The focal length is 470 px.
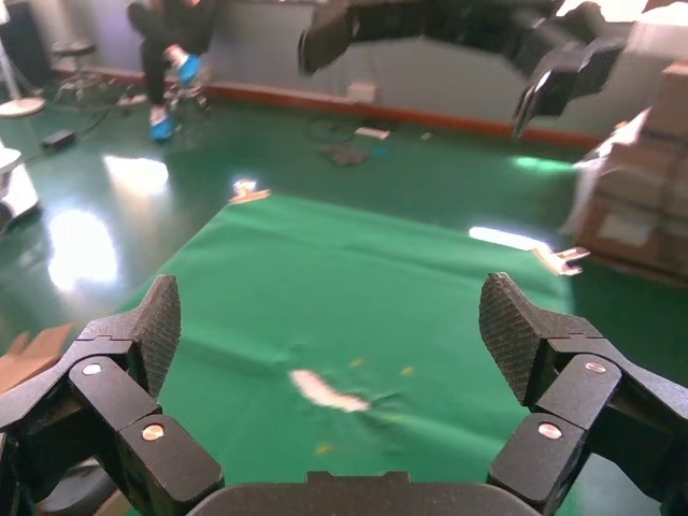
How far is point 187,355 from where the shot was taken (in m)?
0.574

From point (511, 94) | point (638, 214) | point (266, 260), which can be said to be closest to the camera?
point (266, 260)

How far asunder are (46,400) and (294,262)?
62.9 centimetres

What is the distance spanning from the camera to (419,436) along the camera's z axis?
0.509 metres

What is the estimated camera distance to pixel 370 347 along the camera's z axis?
601 mm

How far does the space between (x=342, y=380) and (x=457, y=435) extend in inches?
5.53

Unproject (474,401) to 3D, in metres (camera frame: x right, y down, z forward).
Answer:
(0.148, 0.165, 0.548)

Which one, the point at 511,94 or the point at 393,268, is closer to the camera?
the point at 393,268

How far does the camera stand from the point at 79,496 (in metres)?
0.387

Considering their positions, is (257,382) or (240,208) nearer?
(257,382)

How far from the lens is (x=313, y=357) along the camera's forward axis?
0.583 metres

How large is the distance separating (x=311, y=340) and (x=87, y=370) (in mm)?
511

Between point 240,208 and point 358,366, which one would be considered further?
point 240,208

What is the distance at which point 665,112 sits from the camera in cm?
156.5

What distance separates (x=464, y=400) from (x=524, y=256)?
30.8 cm

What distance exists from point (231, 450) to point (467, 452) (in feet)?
0.810

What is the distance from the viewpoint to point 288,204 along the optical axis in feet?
2.771

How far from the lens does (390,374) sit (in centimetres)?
57.1

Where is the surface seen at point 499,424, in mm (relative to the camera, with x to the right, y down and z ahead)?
(169, 183, 526)

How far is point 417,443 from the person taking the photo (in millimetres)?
503

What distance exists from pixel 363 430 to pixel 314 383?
3.22 inches

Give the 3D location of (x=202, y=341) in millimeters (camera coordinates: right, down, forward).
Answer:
(-184, 108, 592)

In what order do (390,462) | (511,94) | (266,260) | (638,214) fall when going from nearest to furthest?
(390,462) < (266,260) < (638,214) < (511,94)
